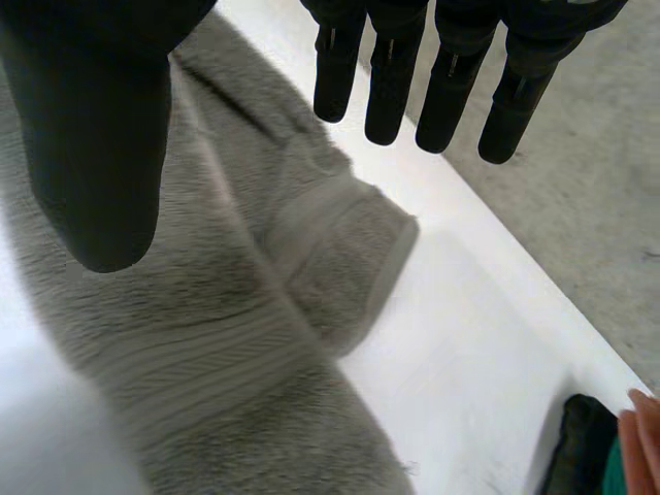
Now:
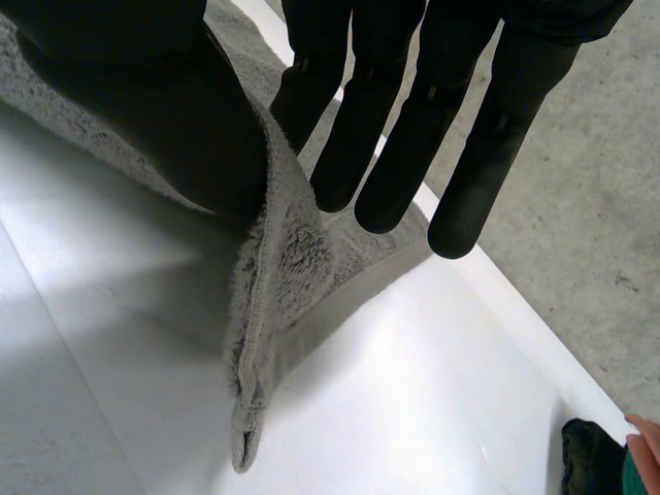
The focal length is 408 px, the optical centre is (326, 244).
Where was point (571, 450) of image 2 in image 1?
[569, 421]
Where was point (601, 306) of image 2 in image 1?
[627, 283]
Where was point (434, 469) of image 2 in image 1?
[416, 434]
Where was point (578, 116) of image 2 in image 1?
[605, 86]
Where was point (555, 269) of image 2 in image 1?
[580, 246]
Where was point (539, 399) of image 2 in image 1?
[544, 374]
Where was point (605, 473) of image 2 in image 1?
[596, 444]
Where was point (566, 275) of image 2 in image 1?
[591, 252]
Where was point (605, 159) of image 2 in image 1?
[634, 131]
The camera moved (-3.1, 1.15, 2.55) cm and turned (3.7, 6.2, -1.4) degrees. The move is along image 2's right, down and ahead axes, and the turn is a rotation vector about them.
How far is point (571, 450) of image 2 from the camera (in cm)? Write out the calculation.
In image 1: (569, 421)
Lens distortion: small
With the camera's turn undone = (569, 421) rotated by (-3.7, -6.2, 1.4) degrees = (514, 448)
Disparity in x = 514 - 571 = -57 px
Pixels from centre = 514 - 326 = 188 px
Depth = (focal length * move right - pixels from centre * move ahead) / disparity = (408 * (-3.1) - 188 * 2.55) / (-57) = (-1264.8 - 479.4) / (-57) = -1744.2 / (-57) = 30.6 cm
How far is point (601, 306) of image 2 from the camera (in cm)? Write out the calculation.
In image 1: (627, 283)
Lens distortion: small
With the camera's turn undone = (627, 283) rotated by (-3.7, -6.2, 1.4) degrees = (565, 313)
Disparity in x = 565 - 601 = -36 px
Pixels from centre = 565 - 326 = 239 px
Depth = (focal length * move right - pixels from centre * move ahead) / disparity = (408 * (-3.1) - 239 * 2.55) / (-36) = (-1264.8 - 609.45) / (-36) = -1874.25 / (-36) = 52.1 cm
